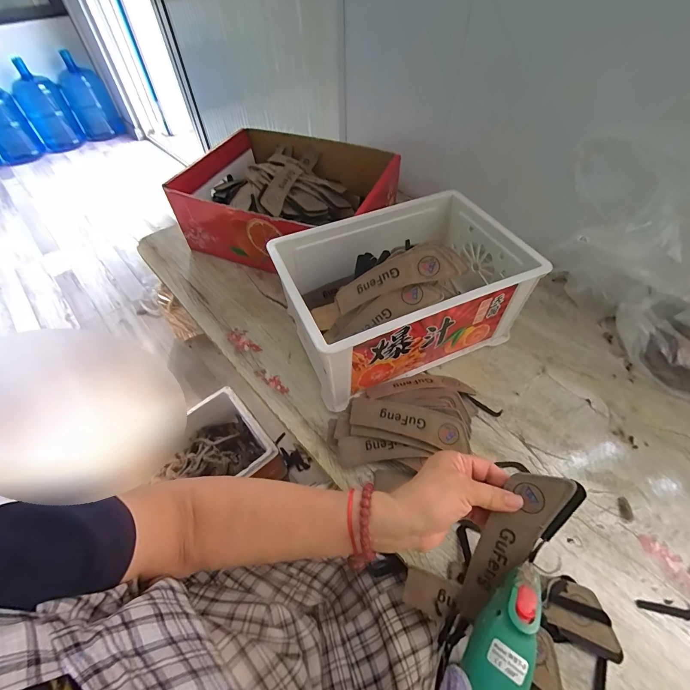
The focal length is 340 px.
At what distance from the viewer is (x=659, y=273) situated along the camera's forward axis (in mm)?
460

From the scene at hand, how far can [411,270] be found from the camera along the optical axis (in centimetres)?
41.1

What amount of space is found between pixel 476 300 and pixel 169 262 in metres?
0.62

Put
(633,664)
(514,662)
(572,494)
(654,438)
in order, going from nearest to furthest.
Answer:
(514,662), (572,494), (633,664), (654,438)

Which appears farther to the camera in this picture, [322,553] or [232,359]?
[232,359]

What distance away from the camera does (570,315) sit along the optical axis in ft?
2.04

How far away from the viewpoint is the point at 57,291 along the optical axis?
1738 millimetres

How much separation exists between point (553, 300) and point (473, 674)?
0.59 m

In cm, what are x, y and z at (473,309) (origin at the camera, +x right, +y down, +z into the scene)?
(17.9, -4.9, 47.2)

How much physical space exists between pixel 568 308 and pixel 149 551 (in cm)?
71.3

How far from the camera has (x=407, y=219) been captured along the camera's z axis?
57.8 cm

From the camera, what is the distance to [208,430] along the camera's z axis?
1012 millimetres

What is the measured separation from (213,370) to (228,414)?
9.62 inches

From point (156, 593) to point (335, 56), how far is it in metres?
1.07

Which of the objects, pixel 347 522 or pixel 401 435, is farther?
pixel 401 435

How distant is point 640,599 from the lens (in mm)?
360

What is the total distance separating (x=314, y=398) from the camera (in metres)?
0.51

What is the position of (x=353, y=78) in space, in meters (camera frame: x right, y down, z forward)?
(0.023, -0.697, 0.885)

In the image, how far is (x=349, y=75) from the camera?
0.87 meters

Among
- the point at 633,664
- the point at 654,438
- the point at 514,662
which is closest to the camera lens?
the point at 514,662

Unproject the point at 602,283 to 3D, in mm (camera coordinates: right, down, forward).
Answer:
(430, -103, 566)

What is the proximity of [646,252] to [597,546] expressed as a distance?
375mm

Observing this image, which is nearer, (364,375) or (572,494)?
(572,494)
